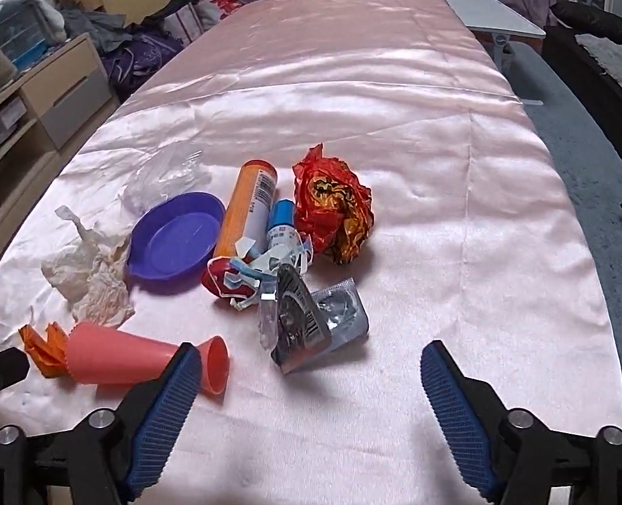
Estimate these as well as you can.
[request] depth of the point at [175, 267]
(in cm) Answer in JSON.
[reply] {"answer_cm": 22.7}
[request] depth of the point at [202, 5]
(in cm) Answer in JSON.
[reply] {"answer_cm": 176.2}
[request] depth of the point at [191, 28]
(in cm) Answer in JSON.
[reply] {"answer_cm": 173.8}
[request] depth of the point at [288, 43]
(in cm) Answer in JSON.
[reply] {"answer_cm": 47.9}
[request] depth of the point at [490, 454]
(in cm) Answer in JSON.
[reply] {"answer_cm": 6.2}
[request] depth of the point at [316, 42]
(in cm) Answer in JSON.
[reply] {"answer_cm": 45.6}
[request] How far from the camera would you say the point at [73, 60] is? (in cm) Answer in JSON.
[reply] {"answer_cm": 120.6}
